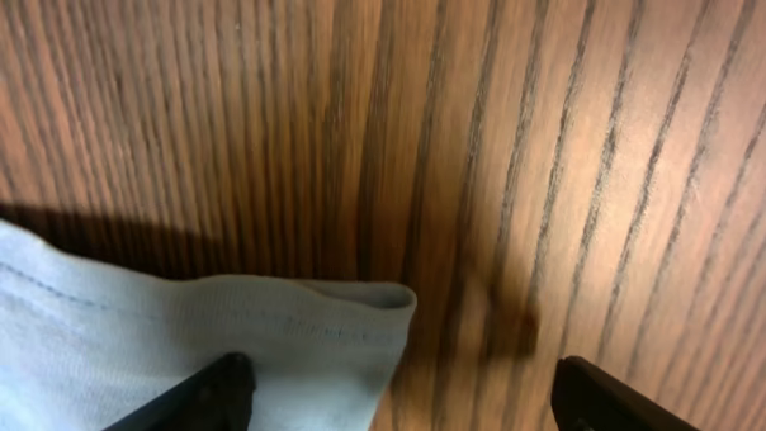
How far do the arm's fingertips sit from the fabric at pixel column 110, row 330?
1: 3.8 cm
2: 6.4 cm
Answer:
2
